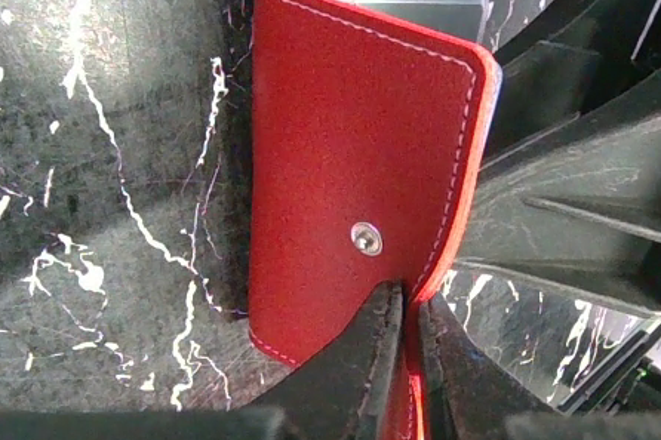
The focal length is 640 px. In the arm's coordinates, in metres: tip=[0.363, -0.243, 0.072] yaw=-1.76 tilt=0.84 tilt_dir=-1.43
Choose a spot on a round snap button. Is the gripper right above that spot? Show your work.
Round snap button: at (365, 237)
Where the gripper would land: (261, 201)
Error right in the picture ≈ -0.003 m
Error up in the picture ≈ 0.014 m (as if seen from straight overhead; perspective puts the point's pixel below the landing spot)
Picture right, in the arm's axes = (cos(yaw), sin(yaw)) = (cos(-1.76), sin(-1.76)) = (-0.188, -0.982)
Picture up, in the arm's axes = (-sin(yaw), cos(yaw)) = (0.982, -0.188)
Move = error right * picture right + error up * picture up = -0.003 * (-0.188, -0.982) + 0.014 * (0.982, -0.188) = (0.014, 0.000) m
Target = tip + move = (0.363, -0.243) + (0.014, 0.000) = (0.377, -0.243) m
Length of the move = sqrt(0.014^2 + 0.000^2) = 0.014 m
Lined up (within 0.02 m)? 0.014 < 0.02, so yes
